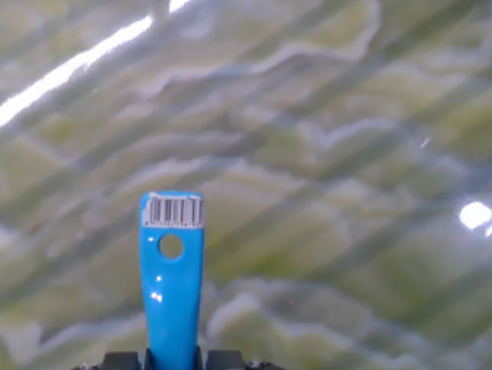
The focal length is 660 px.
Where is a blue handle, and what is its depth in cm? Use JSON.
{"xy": [170, 208], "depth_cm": 16.3}
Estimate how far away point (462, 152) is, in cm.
34.2
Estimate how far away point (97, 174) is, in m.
0.357
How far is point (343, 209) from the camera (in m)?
0.342
